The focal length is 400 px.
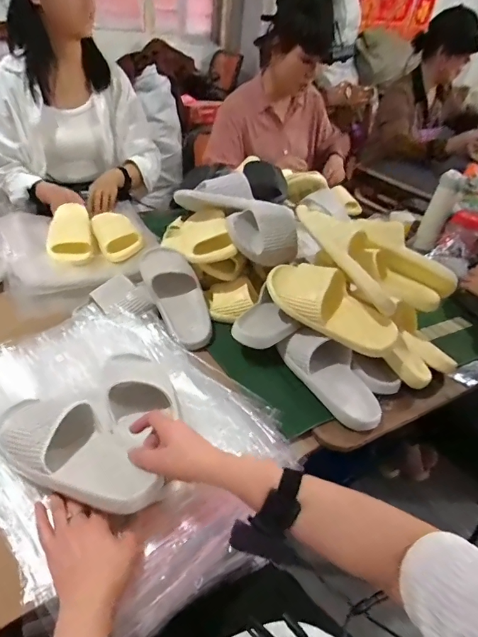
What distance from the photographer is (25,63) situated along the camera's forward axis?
117.7cm

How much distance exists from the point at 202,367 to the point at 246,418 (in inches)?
5.30

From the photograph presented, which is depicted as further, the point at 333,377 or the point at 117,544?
the point at 333,377

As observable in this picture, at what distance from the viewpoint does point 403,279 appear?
3.008 feet

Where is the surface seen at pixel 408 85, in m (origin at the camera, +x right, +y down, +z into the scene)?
(0.813, -1.112, 2.191)

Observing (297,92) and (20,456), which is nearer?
(20,456)

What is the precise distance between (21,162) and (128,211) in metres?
0.37

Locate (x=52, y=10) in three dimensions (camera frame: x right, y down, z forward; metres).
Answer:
(-0.489, -0.786, 1.128)

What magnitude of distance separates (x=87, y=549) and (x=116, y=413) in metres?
0.19

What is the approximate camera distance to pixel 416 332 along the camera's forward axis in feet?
3.04

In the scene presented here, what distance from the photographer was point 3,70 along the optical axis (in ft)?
3.81

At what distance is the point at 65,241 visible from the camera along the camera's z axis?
3.191ft

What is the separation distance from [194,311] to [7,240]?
533 mm

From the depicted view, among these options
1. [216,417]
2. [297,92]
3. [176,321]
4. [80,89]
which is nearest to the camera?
[216,417]

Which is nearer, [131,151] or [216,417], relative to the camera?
[216,417]

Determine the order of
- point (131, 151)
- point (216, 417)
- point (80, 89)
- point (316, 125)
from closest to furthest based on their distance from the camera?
point (216, 417) < point (80, 89) < point (131, 151) < point (316, 125)

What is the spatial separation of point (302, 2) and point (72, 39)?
74.4 cm

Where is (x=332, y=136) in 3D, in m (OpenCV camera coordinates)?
(0.395, -0.769, 1.899)

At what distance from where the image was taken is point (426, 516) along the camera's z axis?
59.17 inches

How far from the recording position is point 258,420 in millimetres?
617

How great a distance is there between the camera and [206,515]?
0.50m

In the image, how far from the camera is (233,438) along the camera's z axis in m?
0.56

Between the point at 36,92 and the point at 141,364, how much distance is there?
95.6cm
